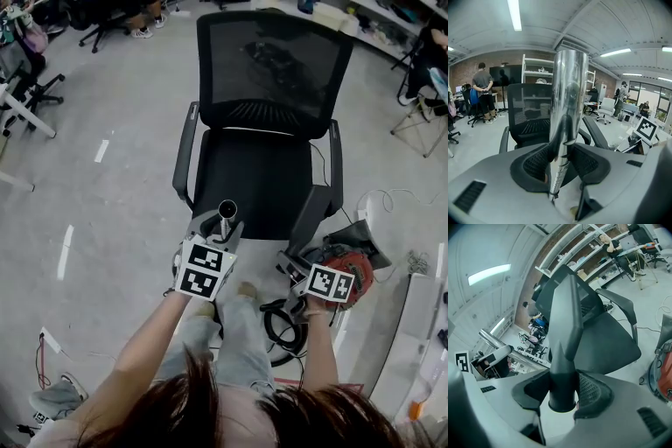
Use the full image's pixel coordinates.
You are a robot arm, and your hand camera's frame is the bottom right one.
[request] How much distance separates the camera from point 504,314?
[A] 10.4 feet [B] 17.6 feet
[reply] [A]
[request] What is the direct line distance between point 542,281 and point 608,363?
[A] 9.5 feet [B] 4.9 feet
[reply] [A]
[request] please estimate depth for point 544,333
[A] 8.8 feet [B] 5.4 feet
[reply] [A]
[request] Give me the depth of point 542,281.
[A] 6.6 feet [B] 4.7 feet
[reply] [A]
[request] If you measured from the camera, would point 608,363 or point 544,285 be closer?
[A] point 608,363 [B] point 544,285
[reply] [A]
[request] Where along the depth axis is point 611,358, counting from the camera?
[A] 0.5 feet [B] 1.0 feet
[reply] [B]
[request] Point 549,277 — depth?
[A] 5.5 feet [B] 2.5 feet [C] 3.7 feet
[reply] [A]
